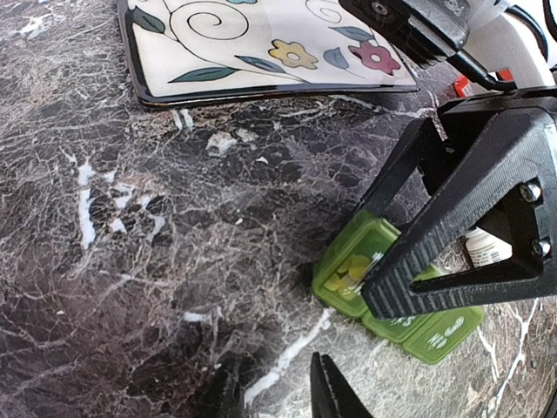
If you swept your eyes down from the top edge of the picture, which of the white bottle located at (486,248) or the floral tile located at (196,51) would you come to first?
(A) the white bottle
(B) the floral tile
B
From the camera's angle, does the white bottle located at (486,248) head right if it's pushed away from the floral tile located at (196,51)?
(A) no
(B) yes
B
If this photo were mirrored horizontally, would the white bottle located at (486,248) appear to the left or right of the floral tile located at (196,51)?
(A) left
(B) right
A
